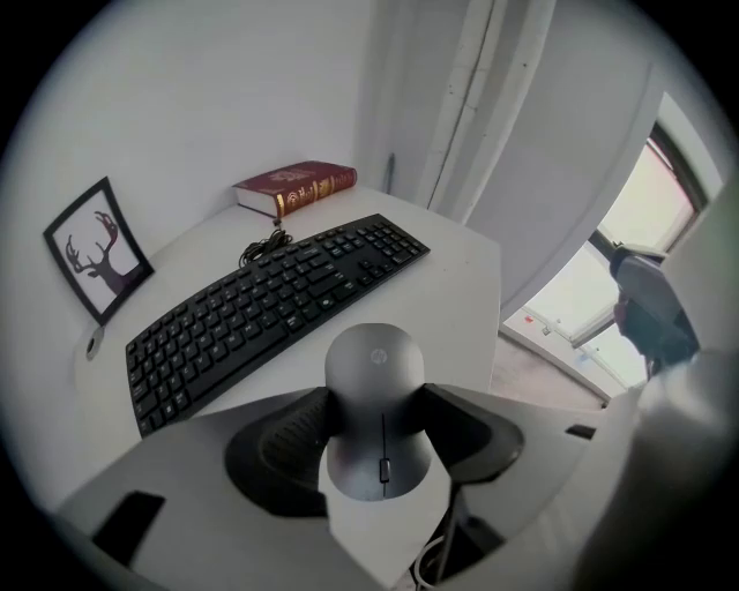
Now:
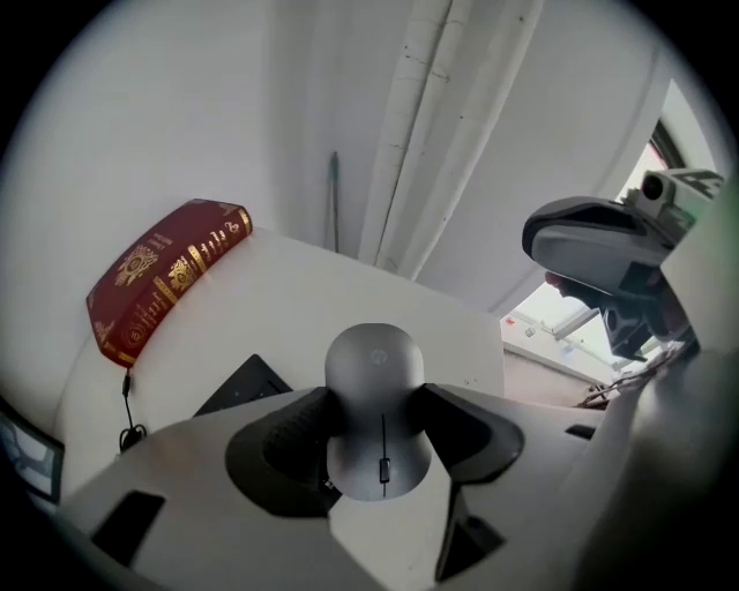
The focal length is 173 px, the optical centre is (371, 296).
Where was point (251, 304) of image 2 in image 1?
[364, 208]
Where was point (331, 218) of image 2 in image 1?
hidden
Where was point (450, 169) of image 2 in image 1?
[476, 170]
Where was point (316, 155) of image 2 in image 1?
[381, 154]
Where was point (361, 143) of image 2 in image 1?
[415, 149]
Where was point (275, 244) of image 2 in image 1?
[370, 192]
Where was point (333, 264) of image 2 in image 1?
[404, 204]
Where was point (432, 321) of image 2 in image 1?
[457, 232]
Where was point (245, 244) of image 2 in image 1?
[350, 190]
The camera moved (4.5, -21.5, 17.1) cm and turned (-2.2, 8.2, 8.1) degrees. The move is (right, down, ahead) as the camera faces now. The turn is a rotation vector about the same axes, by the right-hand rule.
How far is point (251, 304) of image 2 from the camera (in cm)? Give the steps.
Match in image 1: (364, 208)
Lens distortion: too large to triangulate
Depth by eye ≈ 18.0 cm
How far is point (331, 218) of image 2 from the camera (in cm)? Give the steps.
Match in image 1: hidden, so can't triangulate
Depth by eye ≈ 81.1 cm
